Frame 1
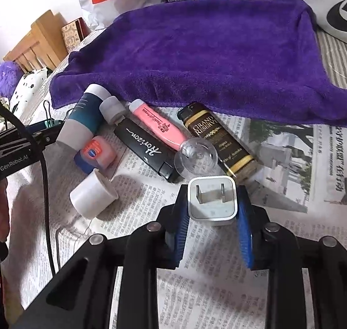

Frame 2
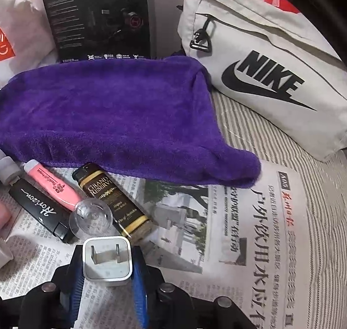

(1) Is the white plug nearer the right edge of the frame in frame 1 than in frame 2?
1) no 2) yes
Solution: 2
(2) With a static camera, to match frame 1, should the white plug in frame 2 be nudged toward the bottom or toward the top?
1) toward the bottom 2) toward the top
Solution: 2
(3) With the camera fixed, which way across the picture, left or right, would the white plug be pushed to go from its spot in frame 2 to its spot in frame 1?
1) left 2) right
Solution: 2
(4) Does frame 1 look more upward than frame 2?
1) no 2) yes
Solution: 1
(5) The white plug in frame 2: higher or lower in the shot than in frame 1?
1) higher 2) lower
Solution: 2
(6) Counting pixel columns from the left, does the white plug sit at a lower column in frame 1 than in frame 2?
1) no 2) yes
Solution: 1
